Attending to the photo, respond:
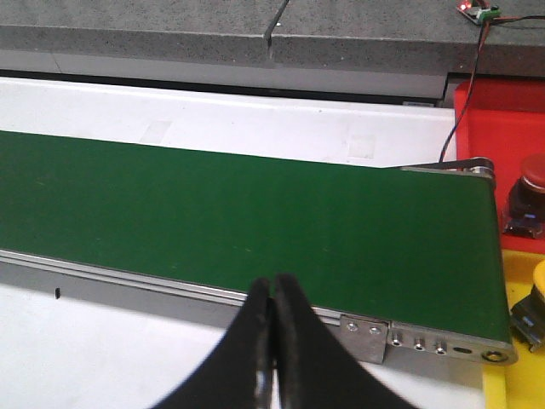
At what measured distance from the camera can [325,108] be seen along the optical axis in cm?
57.0

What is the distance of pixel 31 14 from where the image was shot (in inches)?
25.25

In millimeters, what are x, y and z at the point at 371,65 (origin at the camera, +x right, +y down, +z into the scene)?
(124, -158, 515)

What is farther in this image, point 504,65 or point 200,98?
point 200,98

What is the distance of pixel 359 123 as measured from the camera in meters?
0.542

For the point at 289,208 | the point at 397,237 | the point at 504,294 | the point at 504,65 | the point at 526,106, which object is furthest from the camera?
the point at 526,106

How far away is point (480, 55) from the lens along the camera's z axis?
471 millimetres

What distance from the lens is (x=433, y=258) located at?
0.317 metres

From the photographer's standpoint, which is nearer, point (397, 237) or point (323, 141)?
point (397, 237)

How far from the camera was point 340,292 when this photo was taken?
0.307 m

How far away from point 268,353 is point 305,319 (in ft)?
0.037

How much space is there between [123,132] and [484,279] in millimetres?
476

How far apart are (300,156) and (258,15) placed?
0.204 meters

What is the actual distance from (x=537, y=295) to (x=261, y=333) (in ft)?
0.973

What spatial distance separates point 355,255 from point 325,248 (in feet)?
0.078

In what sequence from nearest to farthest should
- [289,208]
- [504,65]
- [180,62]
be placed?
1. [289,208]
2. [504,65]
3. [180,62]

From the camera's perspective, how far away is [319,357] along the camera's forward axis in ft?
0.241

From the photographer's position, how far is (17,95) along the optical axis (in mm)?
677

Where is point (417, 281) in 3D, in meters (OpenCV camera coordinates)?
(0.107, 0.063, 0.306)

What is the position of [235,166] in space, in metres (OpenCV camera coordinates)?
(-0.034, -0.027, 0.407)

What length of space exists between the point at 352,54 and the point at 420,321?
34.1 centimetres

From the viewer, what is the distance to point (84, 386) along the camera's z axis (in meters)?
0.352

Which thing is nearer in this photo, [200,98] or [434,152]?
[434,152]
